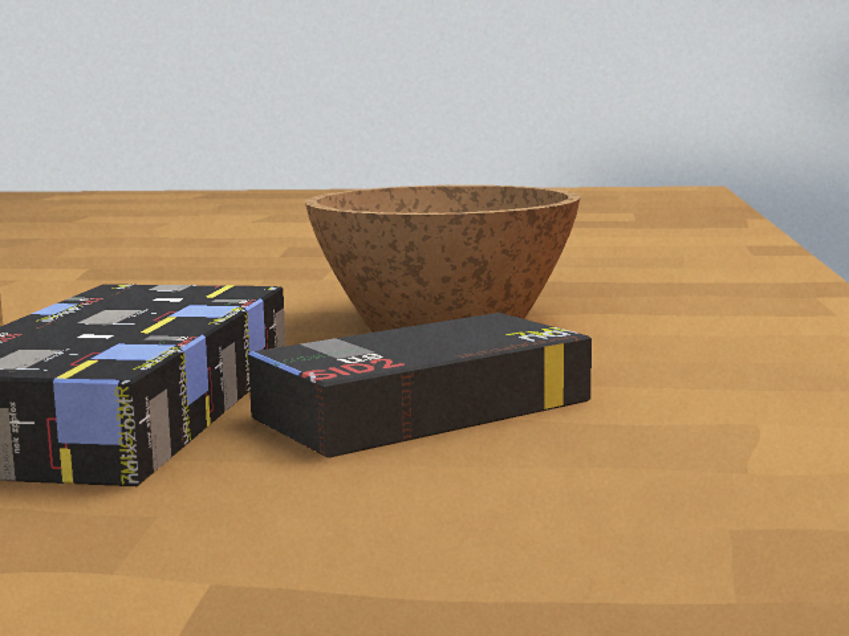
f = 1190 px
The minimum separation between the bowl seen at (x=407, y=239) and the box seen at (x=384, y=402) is 32 millimeters.
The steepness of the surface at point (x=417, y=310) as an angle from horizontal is 60 degrees.
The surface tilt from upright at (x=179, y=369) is 0 degrees.
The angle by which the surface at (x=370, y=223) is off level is 78 degrees.
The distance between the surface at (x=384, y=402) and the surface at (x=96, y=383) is 73 millimeters.
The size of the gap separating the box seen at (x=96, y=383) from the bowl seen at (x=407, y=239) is 31 millimeters.
